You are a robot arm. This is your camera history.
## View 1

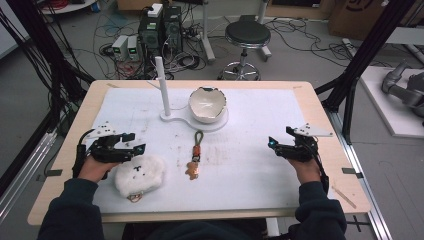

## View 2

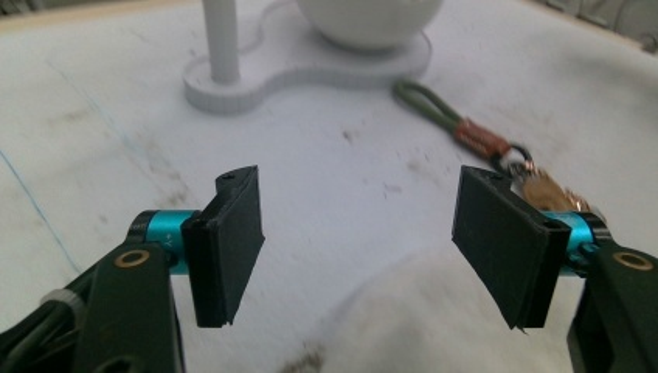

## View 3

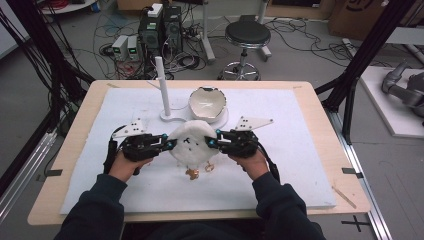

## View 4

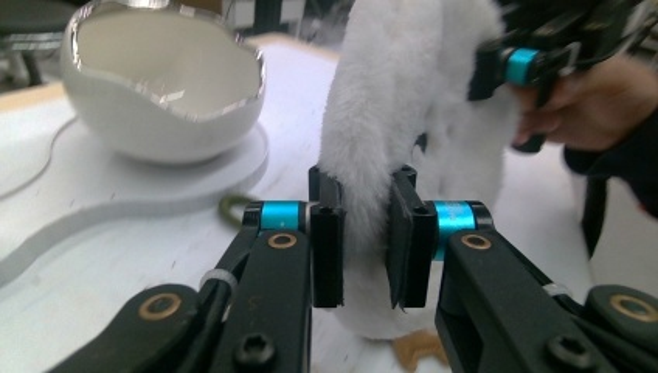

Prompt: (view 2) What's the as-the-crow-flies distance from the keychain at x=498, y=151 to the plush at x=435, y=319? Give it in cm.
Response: 13.7

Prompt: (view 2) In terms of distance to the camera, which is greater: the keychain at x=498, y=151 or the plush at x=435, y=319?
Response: keychain

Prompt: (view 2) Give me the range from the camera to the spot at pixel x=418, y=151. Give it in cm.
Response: 23.9

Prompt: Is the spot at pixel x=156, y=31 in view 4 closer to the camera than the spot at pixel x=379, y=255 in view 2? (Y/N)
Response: N

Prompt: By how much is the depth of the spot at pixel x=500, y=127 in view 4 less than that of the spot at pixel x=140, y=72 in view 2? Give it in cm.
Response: 6.7

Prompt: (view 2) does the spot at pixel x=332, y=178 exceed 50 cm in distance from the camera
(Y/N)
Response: N

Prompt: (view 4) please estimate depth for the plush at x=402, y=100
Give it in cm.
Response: 12.3

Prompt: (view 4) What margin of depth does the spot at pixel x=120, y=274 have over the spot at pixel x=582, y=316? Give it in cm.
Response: 13.6

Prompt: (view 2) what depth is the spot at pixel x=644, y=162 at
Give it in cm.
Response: 27.8

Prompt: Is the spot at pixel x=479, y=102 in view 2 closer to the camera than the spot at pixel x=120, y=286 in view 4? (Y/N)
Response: N

